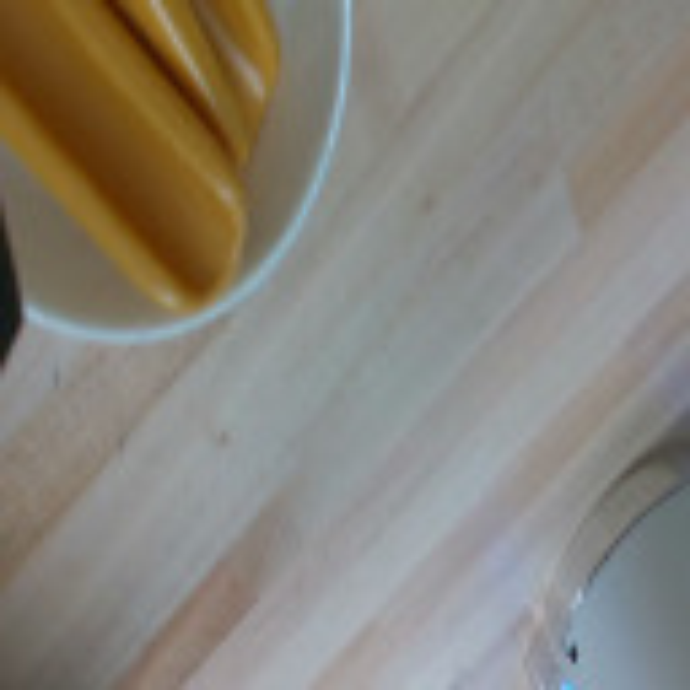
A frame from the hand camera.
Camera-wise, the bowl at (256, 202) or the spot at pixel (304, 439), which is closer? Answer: The bowl at (256, 202).
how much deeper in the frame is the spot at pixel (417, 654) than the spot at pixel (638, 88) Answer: Approximately 14.2 cm.
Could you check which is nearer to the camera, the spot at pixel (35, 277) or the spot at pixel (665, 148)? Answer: The spot at pixel (35, 277).
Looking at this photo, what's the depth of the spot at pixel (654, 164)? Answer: Approximately 30.9 cm.
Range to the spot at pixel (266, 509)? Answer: Approximately 31.7 cm.
